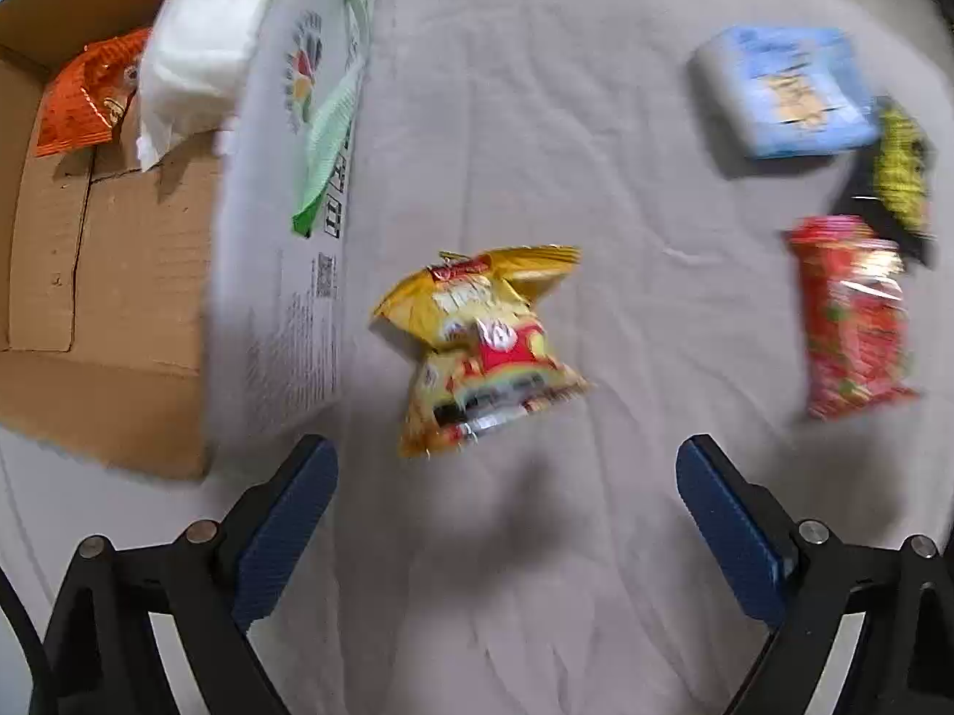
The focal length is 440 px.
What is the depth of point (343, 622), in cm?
18.3
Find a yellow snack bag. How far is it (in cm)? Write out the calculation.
Location: (487, 370)
Edge pixels: (470, 257), (503, 422)
Span in the image = √((503 − 470)² + (422 − 257)²) = 168 px
Real span ≈ 6.1 cm
Depth = focal length × real span ÷ span in the image = 440 × 6.1 ÷ 168 = 16.0 cm
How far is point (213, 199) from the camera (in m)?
0.183
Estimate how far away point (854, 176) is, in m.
0.193
